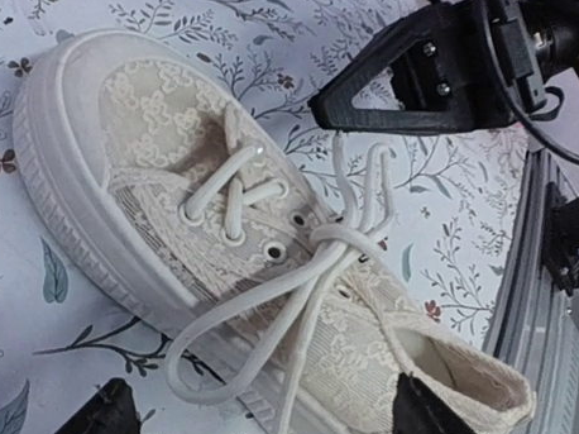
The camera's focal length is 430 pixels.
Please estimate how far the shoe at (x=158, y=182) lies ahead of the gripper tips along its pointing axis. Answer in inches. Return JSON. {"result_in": 2.5}
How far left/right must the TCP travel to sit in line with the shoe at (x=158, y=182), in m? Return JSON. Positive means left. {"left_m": 0.035}
